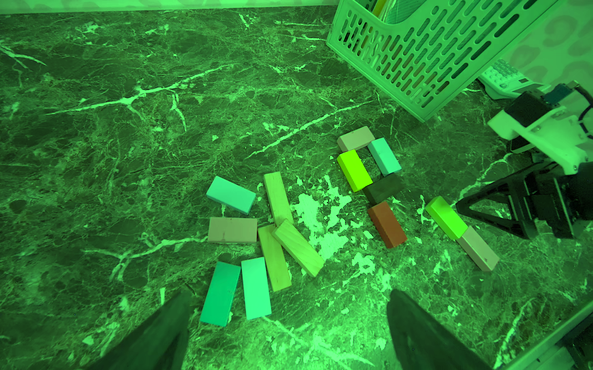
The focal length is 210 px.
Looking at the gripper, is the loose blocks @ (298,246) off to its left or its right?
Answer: right
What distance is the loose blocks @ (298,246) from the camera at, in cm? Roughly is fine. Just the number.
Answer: 26
